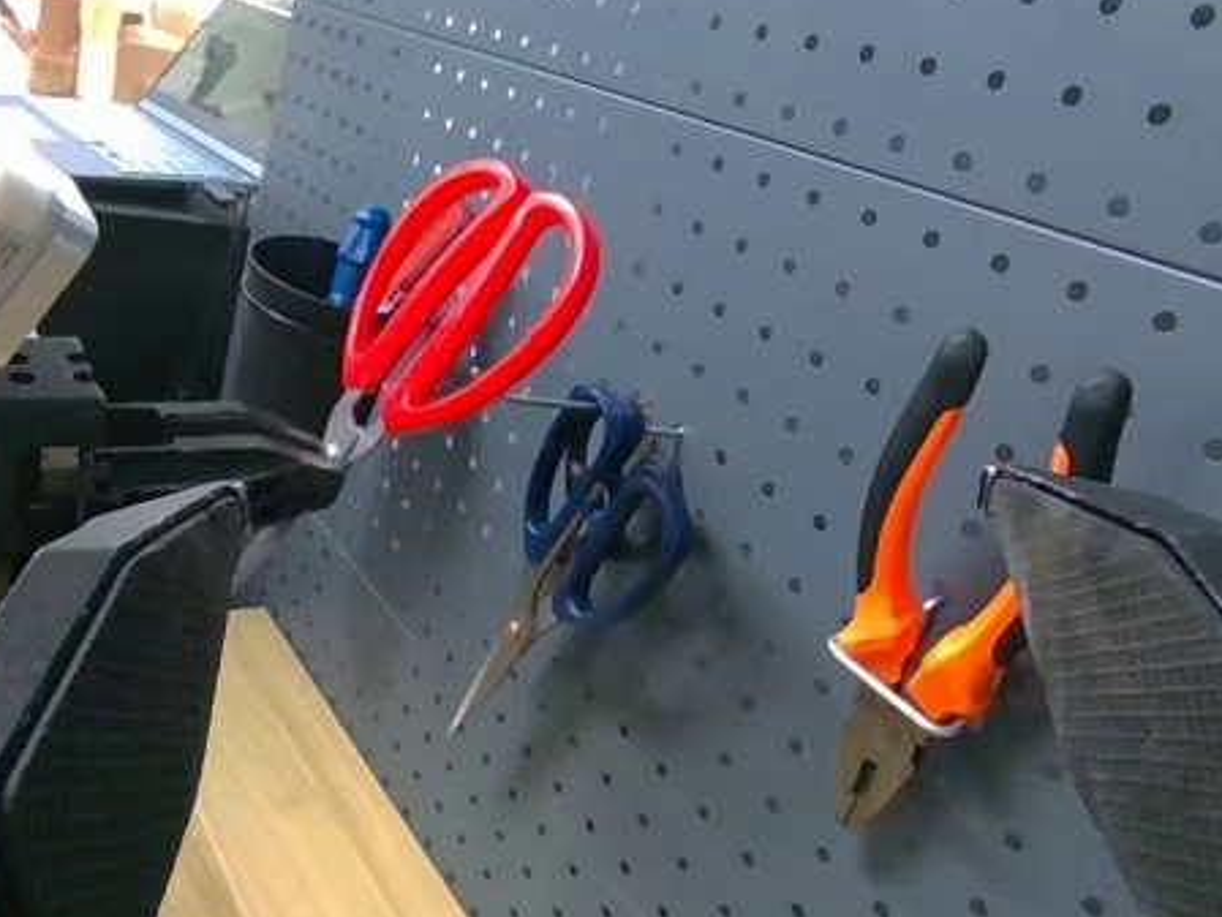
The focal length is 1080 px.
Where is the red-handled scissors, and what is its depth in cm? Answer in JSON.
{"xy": [442, 270], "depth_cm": 29.7}
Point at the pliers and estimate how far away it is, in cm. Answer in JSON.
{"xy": [926, 695], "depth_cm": 27.9}
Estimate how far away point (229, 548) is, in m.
0.102
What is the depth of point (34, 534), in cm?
25.3
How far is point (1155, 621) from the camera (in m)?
0.079
